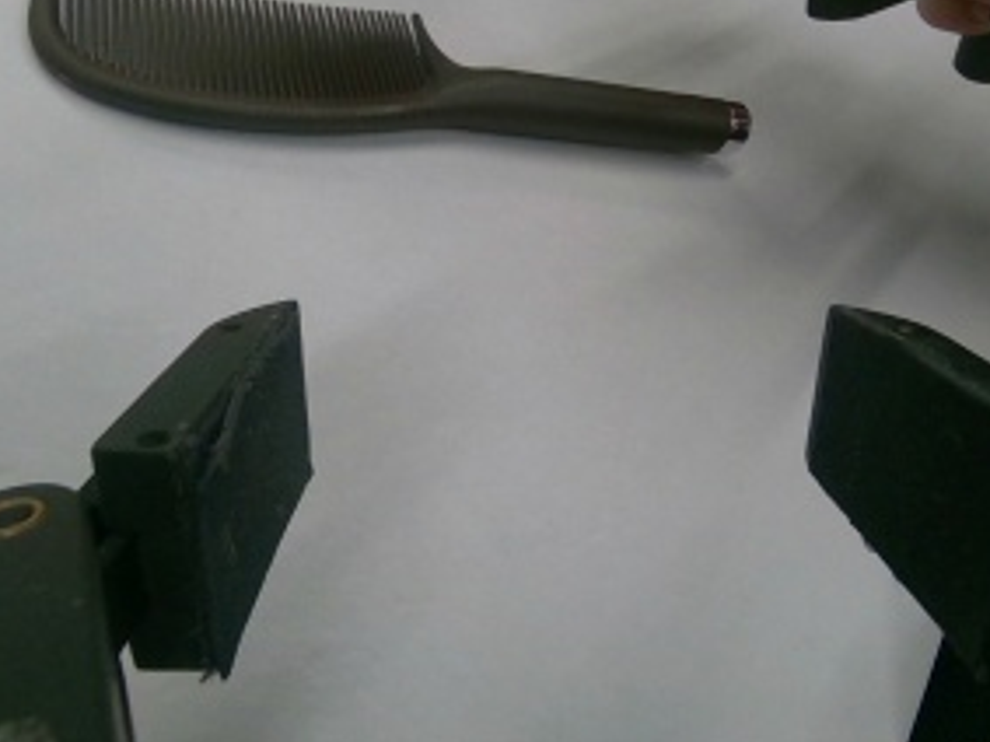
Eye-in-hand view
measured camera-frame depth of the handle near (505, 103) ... 23 centimeters.
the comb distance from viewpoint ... 20 centimeters.
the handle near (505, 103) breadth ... 2 centimeters.
